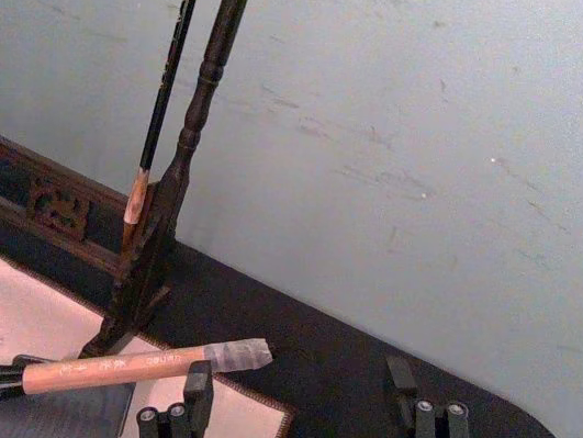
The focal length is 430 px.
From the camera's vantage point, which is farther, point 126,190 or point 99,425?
point 126,190

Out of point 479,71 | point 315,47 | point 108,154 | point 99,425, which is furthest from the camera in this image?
point 108,154

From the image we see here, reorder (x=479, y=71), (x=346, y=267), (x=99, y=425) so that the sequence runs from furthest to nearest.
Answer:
(x=346, y=267) > (x=479, y=71) > (x=99, y=425)

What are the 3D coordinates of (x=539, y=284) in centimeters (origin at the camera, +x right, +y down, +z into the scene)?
(22.9, 6.1, 40.1)

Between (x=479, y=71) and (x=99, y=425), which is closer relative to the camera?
(x=99, y=425)

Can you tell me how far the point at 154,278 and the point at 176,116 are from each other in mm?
195

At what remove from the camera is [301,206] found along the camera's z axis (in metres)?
0.43

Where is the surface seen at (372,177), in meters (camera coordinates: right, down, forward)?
(0.075, -0.039, 0.407)

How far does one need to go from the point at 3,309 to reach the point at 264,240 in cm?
23.9

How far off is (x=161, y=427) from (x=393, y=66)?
1.103 feet

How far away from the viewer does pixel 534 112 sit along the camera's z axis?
359 mm

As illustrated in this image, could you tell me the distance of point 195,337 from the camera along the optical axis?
1.150ft

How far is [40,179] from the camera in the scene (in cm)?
29.4

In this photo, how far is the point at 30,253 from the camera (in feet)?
1.18

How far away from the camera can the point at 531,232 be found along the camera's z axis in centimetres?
38.8

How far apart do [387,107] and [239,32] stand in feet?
0.49

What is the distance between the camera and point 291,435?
0.985ft

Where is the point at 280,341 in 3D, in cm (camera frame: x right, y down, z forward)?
(-1.0, 11.1, 38.6)

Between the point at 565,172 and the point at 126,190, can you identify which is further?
the point at 126,190

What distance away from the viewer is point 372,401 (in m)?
0.36

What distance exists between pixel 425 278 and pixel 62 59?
434mm

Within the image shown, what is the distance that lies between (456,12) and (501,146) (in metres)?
0.12

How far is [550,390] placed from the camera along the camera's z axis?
0.43 meters
